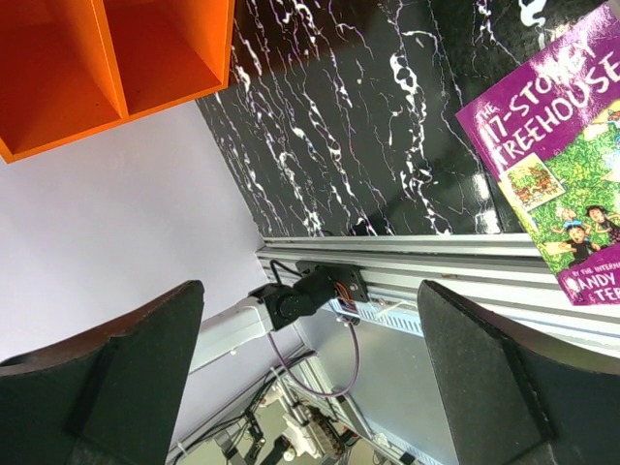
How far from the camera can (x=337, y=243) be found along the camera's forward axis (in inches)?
25.02

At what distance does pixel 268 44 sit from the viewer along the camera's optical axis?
51.5 cm

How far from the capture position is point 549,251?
321mm

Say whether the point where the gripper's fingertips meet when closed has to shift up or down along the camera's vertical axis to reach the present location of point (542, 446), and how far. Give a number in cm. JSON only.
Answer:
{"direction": "down", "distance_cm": 2.0}

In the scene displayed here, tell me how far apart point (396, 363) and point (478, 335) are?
624mm

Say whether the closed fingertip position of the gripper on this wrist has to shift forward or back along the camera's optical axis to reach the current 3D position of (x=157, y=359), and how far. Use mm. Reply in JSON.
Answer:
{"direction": "back", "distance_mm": 42}

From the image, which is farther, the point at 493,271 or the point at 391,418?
the point at 391,418

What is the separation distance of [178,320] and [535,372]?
10.1cm

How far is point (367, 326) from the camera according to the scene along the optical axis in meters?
0.693

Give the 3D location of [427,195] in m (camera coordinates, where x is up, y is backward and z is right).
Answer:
(0.047, -0.430, 0.129)

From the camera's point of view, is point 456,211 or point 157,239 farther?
point 157,239

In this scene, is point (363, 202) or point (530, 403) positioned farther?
point (363, 202)

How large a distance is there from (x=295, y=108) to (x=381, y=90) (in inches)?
6.61

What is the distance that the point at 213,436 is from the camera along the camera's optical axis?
0.885 metres

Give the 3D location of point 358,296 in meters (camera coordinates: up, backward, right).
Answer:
(-0.103, -0.651, 0.077)

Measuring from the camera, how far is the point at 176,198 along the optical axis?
863 millimetres

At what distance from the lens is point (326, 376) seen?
1.010m

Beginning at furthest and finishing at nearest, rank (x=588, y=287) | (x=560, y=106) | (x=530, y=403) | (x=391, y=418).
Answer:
(x=391, y=418), (x=588, y=287), (x=560, y=106), (x=530, y=403)

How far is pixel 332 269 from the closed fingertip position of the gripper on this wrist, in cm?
53.2

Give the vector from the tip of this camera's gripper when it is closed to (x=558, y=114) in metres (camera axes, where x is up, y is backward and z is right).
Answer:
(0.105, -0.115, 0.174)

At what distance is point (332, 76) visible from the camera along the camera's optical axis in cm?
45.3

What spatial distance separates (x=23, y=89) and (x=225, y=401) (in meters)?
0.745

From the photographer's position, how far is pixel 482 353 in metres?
0.092

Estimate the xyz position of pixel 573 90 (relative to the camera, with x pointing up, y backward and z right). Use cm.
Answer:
(9.7, -25.0, 17.3)

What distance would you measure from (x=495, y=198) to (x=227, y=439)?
0.852 metres

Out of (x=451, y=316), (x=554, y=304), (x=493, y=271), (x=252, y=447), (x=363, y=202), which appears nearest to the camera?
(x=451, y=316)

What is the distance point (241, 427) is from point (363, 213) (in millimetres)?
688
